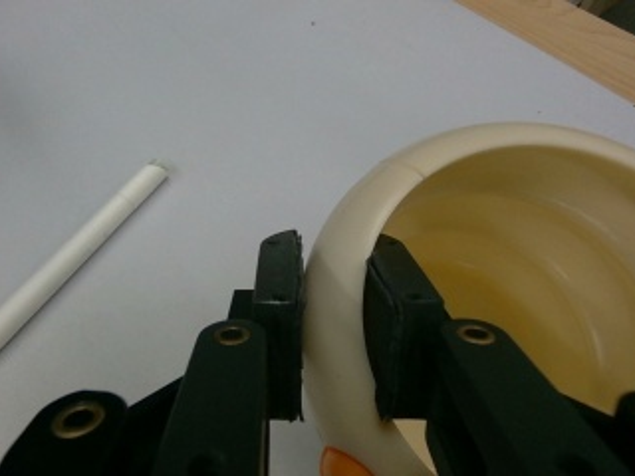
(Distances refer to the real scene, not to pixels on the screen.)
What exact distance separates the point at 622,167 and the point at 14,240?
253mm

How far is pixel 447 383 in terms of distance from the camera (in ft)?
0.230

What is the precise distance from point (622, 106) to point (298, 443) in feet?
0.871

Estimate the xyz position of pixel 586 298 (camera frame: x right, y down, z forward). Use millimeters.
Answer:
(98, 22, 163)

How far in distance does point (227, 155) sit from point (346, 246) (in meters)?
0.166

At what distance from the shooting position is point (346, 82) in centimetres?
27.2

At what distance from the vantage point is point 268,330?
79 mm

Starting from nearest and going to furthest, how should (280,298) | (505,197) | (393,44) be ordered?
(280,298) → (505,197) → (393,44)

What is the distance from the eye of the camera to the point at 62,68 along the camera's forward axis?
274 mm

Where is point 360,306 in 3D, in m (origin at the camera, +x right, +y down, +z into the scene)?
(0.008, 0.014, 0.088)

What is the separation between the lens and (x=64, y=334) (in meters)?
0.186

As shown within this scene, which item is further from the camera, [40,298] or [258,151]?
[258,151]

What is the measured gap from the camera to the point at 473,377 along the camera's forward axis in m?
0.063

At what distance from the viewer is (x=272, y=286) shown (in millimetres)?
83

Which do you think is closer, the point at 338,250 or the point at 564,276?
the point at 338,250

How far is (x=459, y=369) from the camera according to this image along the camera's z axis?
66 millimetres

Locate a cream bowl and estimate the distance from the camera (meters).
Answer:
(566, 258), 0.165 meters

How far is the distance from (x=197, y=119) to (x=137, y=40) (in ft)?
0.301
